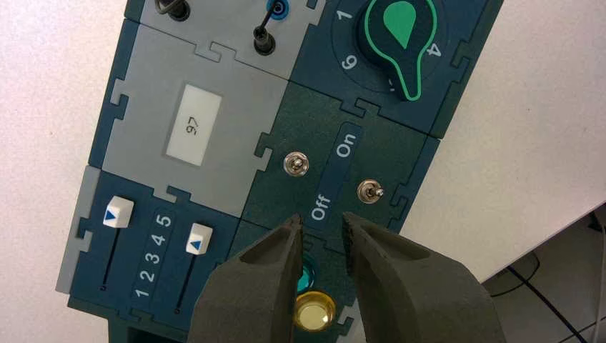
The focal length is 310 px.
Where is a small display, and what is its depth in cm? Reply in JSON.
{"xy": [193, 127], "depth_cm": 20.1}
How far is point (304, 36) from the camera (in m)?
0.191
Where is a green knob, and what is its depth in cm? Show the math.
Location: (399, 36)
Edge pixels: (358, 35), (425, 51)
Apparent span = √((425 - 358)² + (51 - 35)²) = 69 px
Actual span ≈ 4.0 cm
Distance = focal length · actual span / apparent span = 310 · 4.0 / 69 = 18.0 cm
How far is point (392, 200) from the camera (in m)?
0.212
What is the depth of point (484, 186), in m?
0.309
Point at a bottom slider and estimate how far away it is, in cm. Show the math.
Location: (199, 238)
Edge pixels: (194, 254), (203, 225)
Apparent span = √((203 - 194)² + (254 - 225)²) = 30 px
Actual span ≈ 1.9 cm
Distance = focal length · actual span / apparent span = 310 · 1.9 / 30 = 19.6 cm
